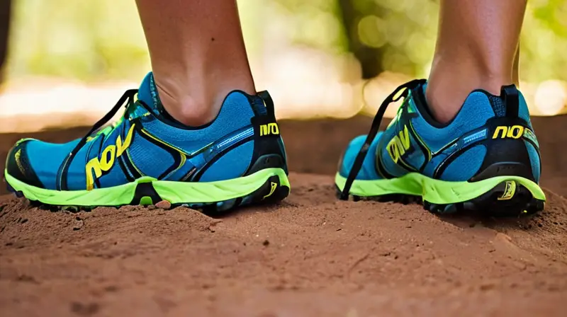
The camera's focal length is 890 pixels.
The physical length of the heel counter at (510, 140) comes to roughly 3.4 inches.
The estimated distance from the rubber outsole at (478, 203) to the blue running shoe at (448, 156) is 2.4 inches.
